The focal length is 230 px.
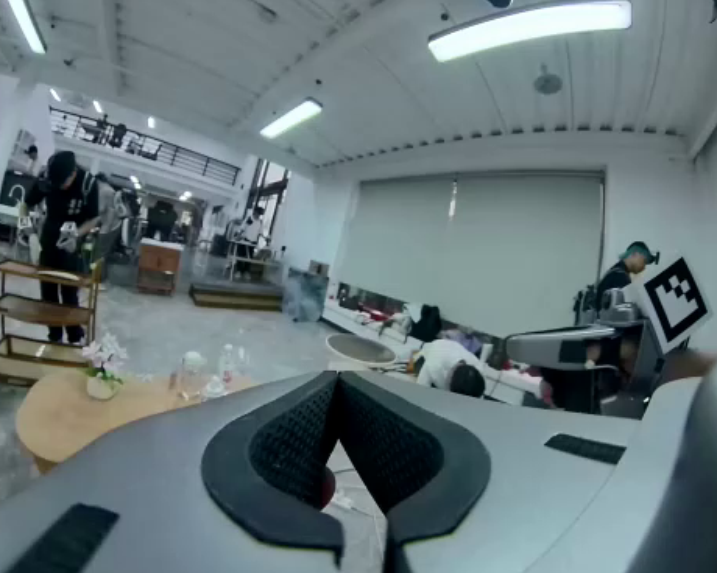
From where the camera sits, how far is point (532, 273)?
2.262 meters

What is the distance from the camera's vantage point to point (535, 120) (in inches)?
67.01

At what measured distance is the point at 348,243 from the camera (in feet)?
12.751

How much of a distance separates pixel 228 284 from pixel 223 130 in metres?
2.556

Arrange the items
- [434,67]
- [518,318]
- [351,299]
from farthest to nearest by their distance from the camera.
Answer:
[351,299] > [518,318] > [434,67]

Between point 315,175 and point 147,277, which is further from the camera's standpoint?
point 315,175

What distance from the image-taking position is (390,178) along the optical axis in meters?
3.450

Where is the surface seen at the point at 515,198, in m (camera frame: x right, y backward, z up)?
(1.811, -2.355, 0.951)

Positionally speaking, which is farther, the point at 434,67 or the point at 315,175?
the point at 315,175

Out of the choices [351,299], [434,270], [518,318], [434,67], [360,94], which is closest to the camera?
[434,67]

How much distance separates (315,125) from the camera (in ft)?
8.883

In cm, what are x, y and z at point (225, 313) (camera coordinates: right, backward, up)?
(-182.6, -297.2, -41.5)

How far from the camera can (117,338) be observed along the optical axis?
1.435 meters

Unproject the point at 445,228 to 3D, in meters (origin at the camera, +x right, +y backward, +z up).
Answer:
(1.117, -2.902, 0.728)

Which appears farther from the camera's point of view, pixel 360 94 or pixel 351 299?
pixel 351 299

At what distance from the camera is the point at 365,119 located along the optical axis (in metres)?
2.411

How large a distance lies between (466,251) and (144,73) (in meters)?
4.573

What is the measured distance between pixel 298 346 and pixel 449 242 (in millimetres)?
2233

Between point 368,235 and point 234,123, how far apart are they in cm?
274.7

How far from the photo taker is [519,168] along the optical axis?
2.213m

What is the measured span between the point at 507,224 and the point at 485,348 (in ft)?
4.491

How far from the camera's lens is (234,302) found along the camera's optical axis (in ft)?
10.858

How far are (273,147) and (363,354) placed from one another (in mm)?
3657
